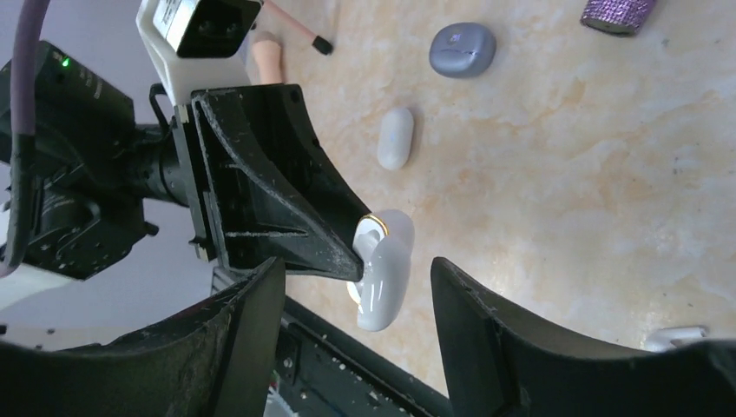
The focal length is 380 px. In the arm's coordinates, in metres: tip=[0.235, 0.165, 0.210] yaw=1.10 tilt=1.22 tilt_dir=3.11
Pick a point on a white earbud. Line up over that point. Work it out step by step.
White earbud: pixel (384, 232)
Spot straight below the gripper: (565, 264)
Gap right in the picture ~ -0.016 m
Gap up in the picture ~ 0.016 m
Picture right, in the arm's axes = (cos(yaw), sin(yaw)) = (cos(1.10), sin(1.10)) = (0.454, 0.891)
Picture up, in the arm's axes = (-sin(yaw), cos(yaw)) = (-0.891, 0.454)
Move = gap right * picture right + gap up * picture up = -0.016 * (0.454, 0.891) + 0.016 * (-0.891, 0.454) = (-0.022, -0.007) m
New position = tip + move = (0.235, 0.165) + (-0.022, -0.007) = (0.213, 0.158) m
Length of the move = sqrt((-0.022)**2 + (-0.007)**2) = 0.023 m
Lined up before the move (within 0.02 m)? 0.023 >= 0.02, so no
